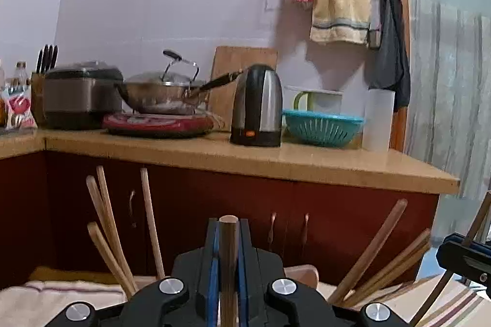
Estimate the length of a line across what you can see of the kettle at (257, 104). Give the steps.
Real size: about 13.6 cm
Edge pixels: (233, 103), (281, 106)
Apparent size = sqrt((281 - 233)^2 + (106 - 103)^2) = 48 px
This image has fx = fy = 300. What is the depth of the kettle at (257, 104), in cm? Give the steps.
Distance = focal length * real size / apparent size = 300 * 13.6 / 48 = 85.0 cm
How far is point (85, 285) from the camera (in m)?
0.45
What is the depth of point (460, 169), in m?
1.27
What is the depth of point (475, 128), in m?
1.23
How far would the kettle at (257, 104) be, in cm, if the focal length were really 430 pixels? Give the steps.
Distance = focal length * real size / apparent size = 430 * 13.6 / 48 = 121.8 cm
